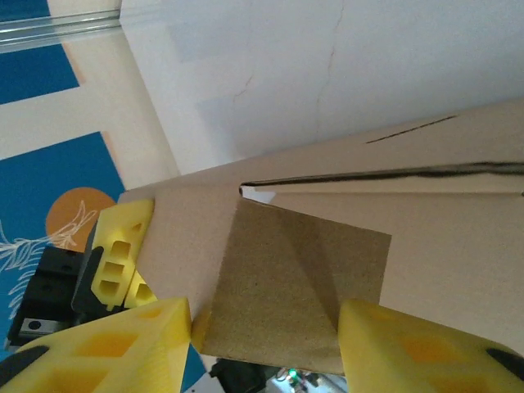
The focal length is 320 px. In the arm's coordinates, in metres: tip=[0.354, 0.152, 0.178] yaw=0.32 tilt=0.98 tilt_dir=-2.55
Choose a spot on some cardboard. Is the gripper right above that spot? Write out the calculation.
Cardboard: pixel (211, 220)
Where the gripper would land: (278, 303)
Error right in the image ≈ -0.034 m
Error up in the image ≈ 0.009 m
Image right, in the arm's axes = (cos(yaw), sin(yaw)) = (cos(0.32), sin(0.32)) = (0.949, 0.315)
Image up, in the arm's axes = (-sin(yaw), cos(yaw)) = (-0.315, 0.949)
Move = error right × image right + error up × image up = -0.034 × (0.949, 0.315) + 0.009 × (-0.315, 0.949) = (-0.035, -0.002) m
New position = tip + move = (0.354, 0.152) + (-0.035, -0.002) = (0.319, 0.150) m
Distance to move = √((-0.035)² + (-0.002)²) = 0.035 m
Lined up (within 0.02 m)? 0.035 ≥ 0.02, so no
